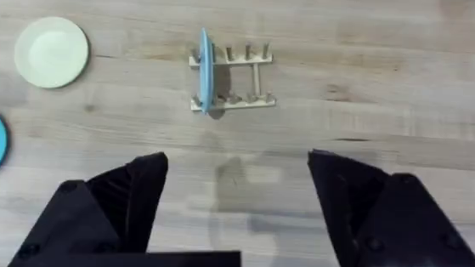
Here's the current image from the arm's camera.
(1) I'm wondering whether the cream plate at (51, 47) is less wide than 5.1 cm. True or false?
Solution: False.
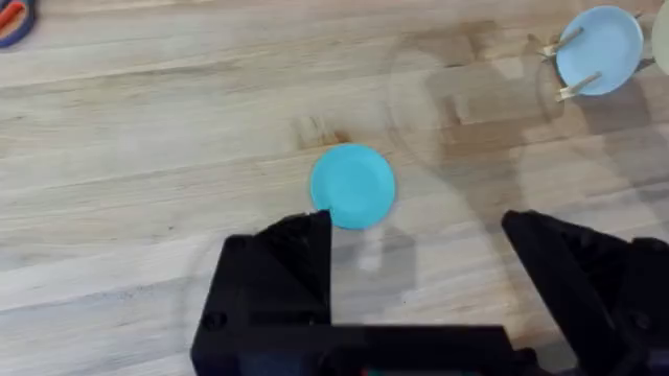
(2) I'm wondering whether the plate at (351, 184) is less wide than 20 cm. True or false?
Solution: True.
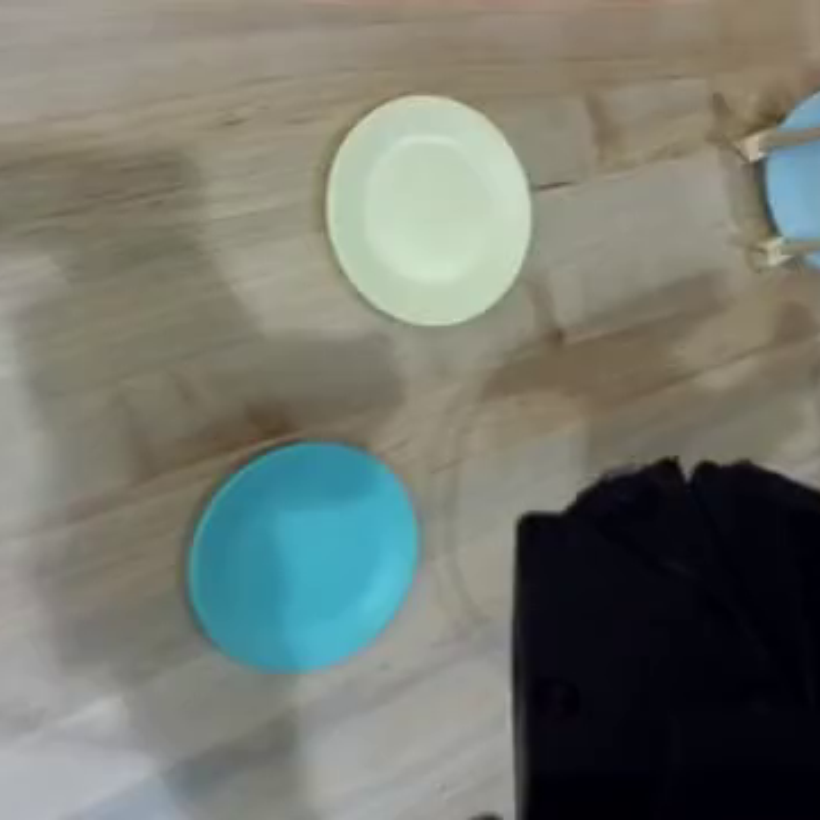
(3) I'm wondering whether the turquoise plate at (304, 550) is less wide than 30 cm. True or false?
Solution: True.
